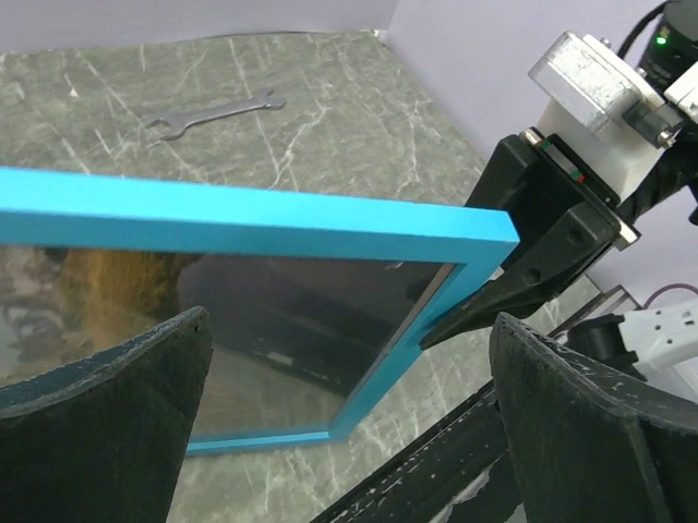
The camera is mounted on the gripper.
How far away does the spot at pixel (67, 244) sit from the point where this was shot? 18.6 cm.
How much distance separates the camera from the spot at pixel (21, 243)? 18.2 cm.
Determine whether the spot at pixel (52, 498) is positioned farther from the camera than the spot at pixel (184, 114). No.
